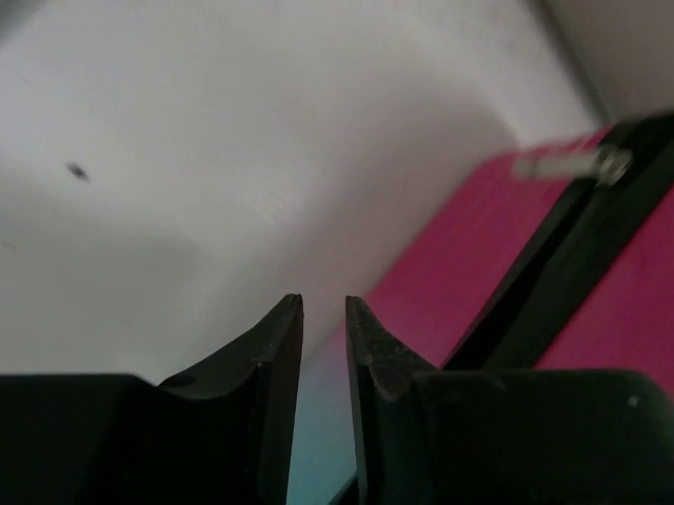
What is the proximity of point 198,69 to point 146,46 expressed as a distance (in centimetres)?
2.5

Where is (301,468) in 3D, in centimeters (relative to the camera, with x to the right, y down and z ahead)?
(-2.6, 14.1, 27.5)

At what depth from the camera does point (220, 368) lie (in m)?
0.081

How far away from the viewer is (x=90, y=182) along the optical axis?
198 millimetres

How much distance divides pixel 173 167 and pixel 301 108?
78mm

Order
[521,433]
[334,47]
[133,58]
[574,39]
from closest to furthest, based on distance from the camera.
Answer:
1. [521,433]
2. [133,58]
3. [334,47]
4. [574,39]

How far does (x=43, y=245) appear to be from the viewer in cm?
19.5

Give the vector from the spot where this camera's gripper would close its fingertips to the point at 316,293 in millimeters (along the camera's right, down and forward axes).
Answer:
(-9, 5, 109)

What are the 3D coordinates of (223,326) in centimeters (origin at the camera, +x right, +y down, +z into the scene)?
(-6.7, 3.9, 23.7)

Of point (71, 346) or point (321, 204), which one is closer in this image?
point (71, 346)

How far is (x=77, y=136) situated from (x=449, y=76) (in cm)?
22.2

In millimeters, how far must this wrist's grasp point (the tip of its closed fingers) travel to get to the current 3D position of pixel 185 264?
108

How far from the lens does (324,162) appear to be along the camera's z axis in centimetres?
24.6

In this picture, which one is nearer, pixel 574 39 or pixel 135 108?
pixel 135 108

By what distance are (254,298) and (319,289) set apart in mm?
41

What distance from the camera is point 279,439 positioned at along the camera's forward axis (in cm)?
9.1

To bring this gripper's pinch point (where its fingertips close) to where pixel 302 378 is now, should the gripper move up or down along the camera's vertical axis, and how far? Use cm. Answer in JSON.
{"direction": "down", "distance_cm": 6.0}

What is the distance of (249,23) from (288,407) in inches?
7.89

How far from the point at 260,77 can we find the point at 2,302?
169mm

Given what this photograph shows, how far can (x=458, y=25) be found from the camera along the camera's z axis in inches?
10.63

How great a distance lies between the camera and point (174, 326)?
8.87 inches

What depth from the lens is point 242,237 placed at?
0.766ft

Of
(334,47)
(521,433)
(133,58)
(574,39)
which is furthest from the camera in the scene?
(574,39)

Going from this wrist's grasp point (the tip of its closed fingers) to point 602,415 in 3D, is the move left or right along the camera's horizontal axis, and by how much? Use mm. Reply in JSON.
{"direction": "right", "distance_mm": 26}

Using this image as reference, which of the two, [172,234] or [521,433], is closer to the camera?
[521,433]

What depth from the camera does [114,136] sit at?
0.199 meters

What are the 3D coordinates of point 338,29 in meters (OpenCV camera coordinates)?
(-0.001, -0.132, 0.237)
